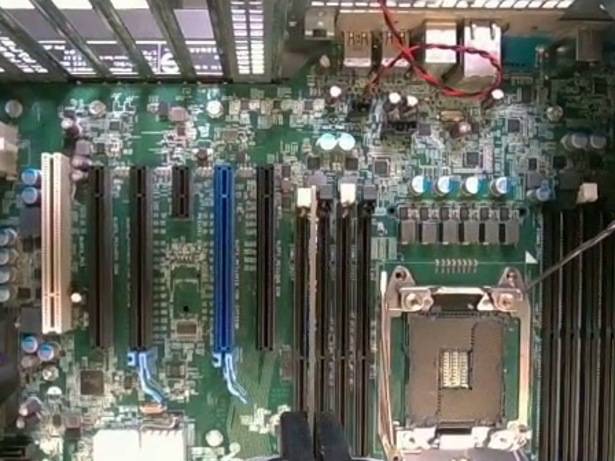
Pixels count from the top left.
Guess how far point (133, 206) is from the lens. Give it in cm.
Around 25.4 centimeters.
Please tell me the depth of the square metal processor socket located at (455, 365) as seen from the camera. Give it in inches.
Around 10.7 inches.
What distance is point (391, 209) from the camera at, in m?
Around 0.273 meters.
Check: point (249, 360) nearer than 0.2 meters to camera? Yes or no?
No.
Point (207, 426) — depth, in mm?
Around 259 millimeters.
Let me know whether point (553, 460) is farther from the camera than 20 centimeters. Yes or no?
Yes.
